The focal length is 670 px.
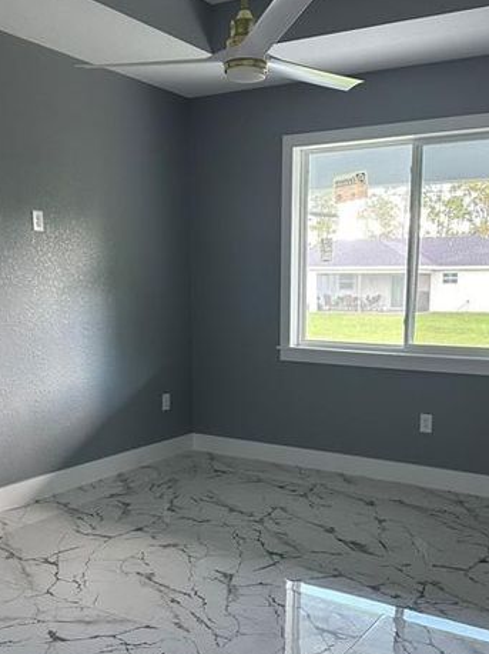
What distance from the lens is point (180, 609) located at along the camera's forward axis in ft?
8.51

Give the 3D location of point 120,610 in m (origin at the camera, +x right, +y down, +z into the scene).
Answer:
(-0.50, 1.13, 2.60)

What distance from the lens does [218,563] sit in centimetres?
305

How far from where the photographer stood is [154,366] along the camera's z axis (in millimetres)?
4865

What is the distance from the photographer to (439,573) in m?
2.91

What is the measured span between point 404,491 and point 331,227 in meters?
1.85

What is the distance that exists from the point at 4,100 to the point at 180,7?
1064 millimetres

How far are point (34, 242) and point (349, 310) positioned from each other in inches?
80.9

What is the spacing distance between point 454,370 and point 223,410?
1803mm

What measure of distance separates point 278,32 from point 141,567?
2271mm

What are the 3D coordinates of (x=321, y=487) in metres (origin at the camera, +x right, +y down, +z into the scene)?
(0.50, 1.04, 4.20)

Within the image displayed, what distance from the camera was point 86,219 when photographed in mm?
4288

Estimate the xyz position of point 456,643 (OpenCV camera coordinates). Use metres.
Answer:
(0.78, 1.15, 2.30)

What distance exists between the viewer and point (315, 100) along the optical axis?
14.8ft

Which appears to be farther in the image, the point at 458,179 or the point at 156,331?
the point at 156,331

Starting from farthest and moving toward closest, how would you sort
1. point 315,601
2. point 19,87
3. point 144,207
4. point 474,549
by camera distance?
point 144,207 > point 19,87 > point 474,549 > point 315,601

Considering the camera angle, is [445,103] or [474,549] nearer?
[474,549]

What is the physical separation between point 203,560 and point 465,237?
2.49 m

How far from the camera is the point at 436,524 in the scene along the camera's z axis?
3509 millimetres

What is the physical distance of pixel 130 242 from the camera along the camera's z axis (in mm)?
4628

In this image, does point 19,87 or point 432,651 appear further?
point 19,87

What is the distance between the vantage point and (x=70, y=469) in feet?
13.8

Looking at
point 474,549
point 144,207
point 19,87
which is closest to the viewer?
point 474,549
